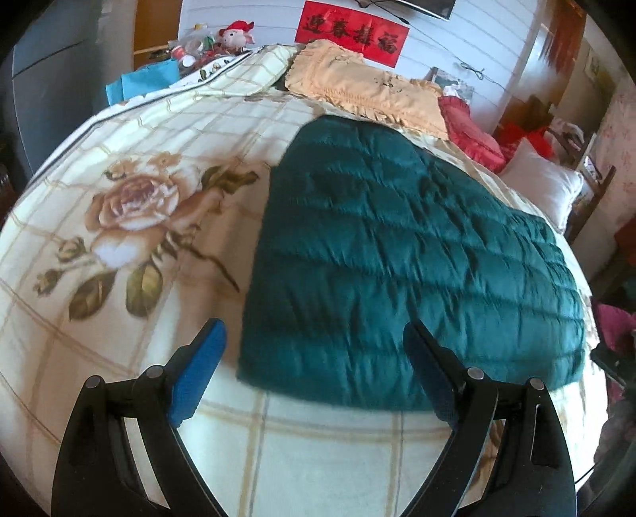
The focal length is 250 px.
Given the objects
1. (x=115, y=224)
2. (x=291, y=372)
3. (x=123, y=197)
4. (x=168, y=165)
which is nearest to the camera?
(x=291, y=372)

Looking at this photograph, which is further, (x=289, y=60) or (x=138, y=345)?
(x=289, y=60)

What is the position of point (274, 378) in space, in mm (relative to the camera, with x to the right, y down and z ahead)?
(-23, 69, 131)

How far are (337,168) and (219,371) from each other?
0.179m

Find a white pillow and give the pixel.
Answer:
(545, 186)

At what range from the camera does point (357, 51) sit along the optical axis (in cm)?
81.3

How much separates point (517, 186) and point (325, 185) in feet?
3.259

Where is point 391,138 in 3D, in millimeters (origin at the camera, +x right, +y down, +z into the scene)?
(76, -119, 212)

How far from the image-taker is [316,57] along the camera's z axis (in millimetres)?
699

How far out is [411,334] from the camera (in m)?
0.096

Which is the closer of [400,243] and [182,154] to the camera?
[400,243]

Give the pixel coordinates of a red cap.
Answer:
[239,26]

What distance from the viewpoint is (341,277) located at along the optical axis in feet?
0.474

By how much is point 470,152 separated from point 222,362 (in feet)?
3.394

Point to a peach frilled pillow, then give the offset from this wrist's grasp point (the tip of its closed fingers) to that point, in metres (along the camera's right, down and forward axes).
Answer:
(366, 87), offset (0.189, -0.667, 0.593)

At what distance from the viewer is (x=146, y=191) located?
24.8cm

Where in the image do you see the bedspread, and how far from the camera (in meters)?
[119,278], 0.175 meters

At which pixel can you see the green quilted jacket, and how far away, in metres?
[397,247], 0.155 metres

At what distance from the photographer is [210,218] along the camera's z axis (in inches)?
9.45

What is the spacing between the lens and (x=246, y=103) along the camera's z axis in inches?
19.07

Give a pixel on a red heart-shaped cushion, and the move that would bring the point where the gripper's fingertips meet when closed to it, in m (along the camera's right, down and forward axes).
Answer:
(472, 131), offset (0.654, -0.566, 0.625)

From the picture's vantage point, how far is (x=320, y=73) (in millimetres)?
699

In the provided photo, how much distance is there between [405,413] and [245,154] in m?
0.371
